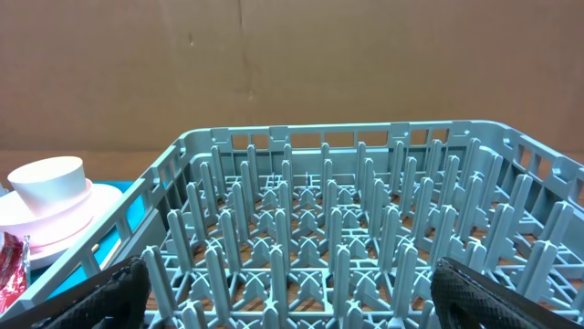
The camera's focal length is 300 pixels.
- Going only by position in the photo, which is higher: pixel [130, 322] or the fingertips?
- In the photo, the fingertips appear higher than pixel [130, 322].
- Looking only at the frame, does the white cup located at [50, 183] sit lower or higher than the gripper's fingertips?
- The white cup located at [50, 183] is higher in the frame.
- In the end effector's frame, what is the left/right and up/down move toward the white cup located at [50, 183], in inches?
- It's 11.5 in to the left and 3.9 in down in the gripper's frame.
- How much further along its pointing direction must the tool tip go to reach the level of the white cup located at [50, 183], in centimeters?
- 24.1 cm forward.
